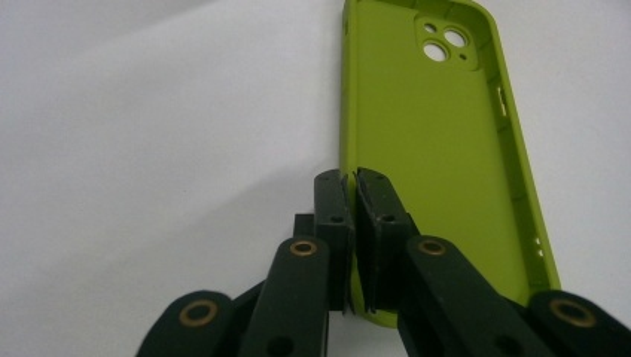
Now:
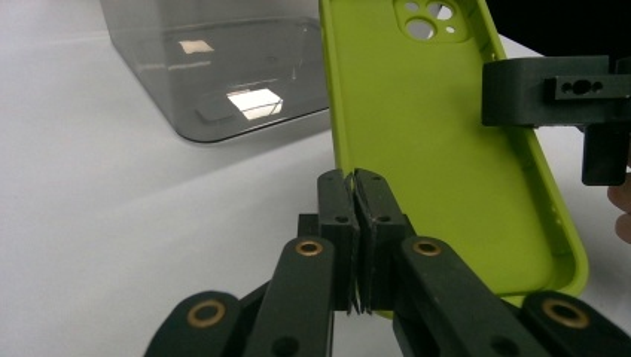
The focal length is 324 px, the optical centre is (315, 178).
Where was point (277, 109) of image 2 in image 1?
out of view
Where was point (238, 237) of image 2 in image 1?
[242, 90]
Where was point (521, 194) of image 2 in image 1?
moved
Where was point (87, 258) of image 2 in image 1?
[53, 120]
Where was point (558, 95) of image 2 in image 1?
moved
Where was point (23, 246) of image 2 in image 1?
out of view
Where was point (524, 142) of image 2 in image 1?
moved
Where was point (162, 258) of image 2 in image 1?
[151, 117]
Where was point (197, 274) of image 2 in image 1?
[198, 135]
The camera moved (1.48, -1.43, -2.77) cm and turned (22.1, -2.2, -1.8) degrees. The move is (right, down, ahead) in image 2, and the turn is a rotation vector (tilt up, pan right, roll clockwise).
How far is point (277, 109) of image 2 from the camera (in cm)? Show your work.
Match in image 1: out of view, so can't triangulate
Estimated depth ≈ 22.0 cm
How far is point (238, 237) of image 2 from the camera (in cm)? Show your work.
Match in image 1: (242, 90)
Lens distortion: small
Without the rotation = (242, 90) rotated by (-22.1, 2.2, 1.8) degrees = (258, 215)
Parallax in y = 215 − 237 = -22 px
Pixels from centre = 215 − 178 = 37 px
Depth = (focal length × move down − pixels from centre × move ahead) ÷ parallax = (324 × (-1.43) − 37 × (-2.77)) ÷ (-22) = (-463.32 − (-102.49)) ÷ (-22) = -360.83 ÷ (-22) = 16.4 cm
